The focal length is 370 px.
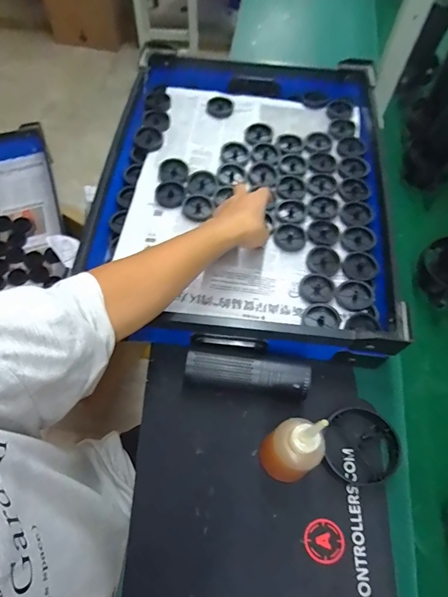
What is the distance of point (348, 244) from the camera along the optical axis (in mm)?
619

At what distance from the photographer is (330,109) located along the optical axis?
82.8 centimetres

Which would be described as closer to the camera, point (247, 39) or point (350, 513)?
point (350, 513)

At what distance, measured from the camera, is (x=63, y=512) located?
0.997 ft

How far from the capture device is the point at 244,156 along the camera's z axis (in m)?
0.74

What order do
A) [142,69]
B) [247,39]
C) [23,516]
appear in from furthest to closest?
[247,39], [142,69], [23,516]

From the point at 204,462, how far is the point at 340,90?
819mm

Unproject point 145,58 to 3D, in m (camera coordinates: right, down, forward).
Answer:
(-0.159, -0.475, 0.829)

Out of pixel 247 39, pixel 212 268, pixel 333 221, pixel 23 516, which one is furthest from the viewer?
pixel 247 39

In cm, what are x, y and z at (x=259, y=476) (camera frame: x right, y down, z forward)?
(4.6, 23.0, 44.3)

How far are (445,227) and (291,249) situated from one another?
33.5 cm

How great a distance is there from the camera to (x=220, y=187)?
0.69 m

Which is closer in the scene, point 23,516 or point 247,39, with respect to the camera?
point 23,516

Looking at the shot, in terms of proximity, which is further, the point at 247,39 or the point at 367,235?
the point at 247,39

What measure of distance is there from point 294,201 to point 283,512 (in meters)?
0.50

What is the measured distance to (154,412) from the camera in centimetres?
48.4

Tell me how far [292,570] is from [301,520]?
0.183 ft

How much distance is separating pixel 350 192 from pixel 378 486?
0.49 m

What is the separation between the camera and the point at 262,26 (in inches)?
43.34

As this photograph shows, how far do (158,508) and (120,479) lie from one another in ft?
0.55

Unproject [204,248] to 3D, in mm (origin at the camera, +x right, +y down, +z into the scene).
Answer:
(-25, -58, 474)

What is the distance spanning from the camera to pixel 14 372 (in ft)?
0.89

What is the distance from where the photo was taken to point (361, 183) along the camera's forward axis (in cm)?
69.7
